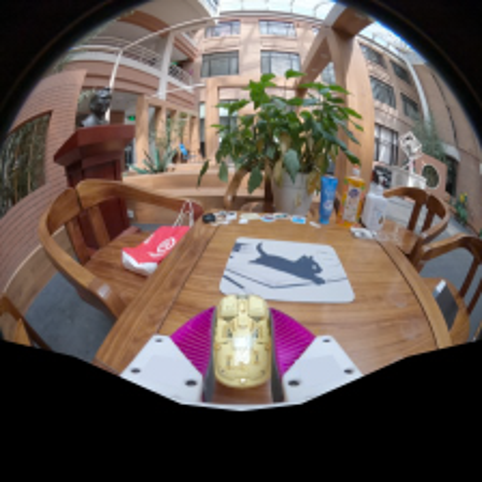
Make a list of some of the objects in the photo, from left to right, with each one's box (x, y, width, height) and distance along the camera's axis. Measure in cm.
wooden chair: [39, 179, 146, 142]; 57.2 cm
red and white bag: [123, 202, 71, 73]; 59.3 cm
green potted plant: [213, 69, 151, 146]; 98.7 cm
white mat with cat: [219, 237, 136, 66]; 38.3 cm
blue bottle: [318, 174, 20, 50]; 54.3 cm
orange bottle: [336, 168, 30, 58]; 51.7 cm

